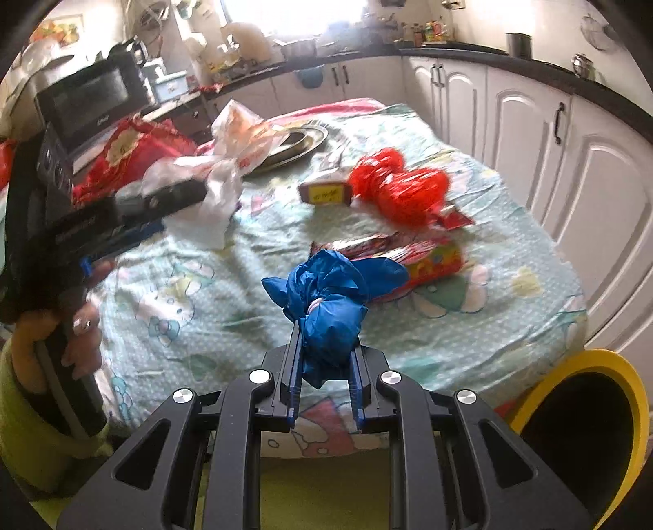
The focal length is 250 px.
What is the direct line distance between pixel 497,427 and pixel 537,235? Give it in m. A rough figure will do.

My estimate is 0.23 m.

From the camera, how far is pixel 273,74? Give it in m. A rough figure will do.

Roughly 1.17 m.

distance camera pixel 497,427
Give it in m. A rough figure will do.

Somewhere near 0.05 m.

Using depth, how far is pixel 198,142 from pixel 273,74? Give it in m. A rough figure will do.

Best guess: 0.61 m.

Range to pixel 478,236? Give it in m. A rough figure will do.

Pixel 478,236 sits about 0.21 m away.

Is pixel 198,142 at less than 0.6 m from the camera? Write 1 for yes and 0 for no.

0

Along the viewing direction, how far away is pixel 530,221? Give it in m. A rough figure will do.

Roughly 0.20 m.

